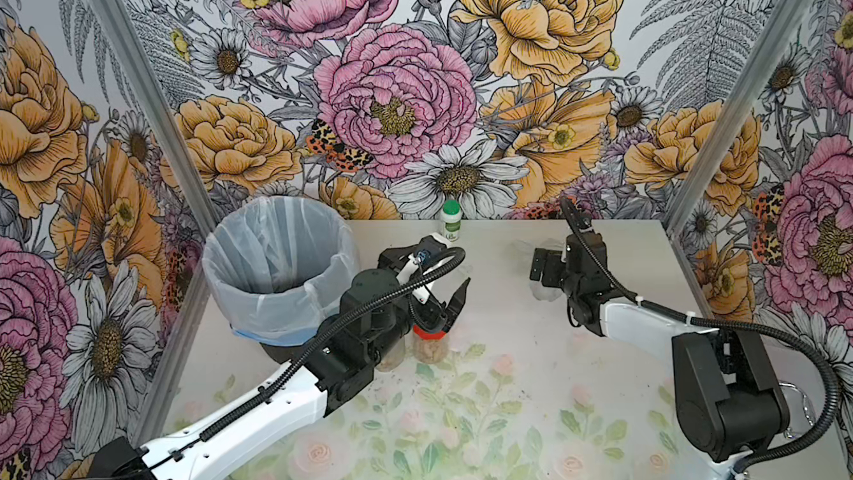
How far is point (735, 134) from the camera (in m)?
1.034
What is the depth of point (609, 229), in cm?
125.7
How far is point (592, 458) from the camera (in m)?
0.867
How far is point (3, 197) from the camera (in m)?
0.649
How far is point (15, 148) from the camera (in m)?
0.668
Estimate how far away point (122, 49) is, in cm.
88.9
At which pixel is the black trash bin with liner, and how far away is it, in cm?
(277, 268), 98.2 cm
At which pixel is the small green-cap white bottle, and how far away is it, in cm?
(452, 210), 114.9 cm
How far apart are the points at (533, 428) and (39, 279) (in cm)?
84.1
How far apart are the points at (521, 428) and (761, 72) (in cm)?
82.9
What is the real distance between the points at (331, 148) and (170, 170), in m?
0.363
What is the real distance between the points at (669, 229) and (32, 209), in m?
1.329
